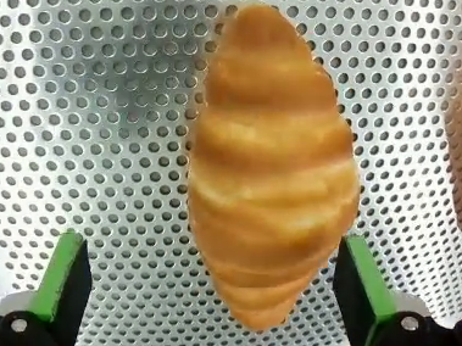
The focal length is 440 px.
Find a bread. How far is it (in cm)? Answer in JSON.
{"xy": [274, 188], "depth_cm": 14.6}
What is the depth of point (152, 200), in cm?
19.3
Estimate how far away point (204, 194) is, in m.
0.15
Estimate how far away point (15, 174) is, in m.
0.18
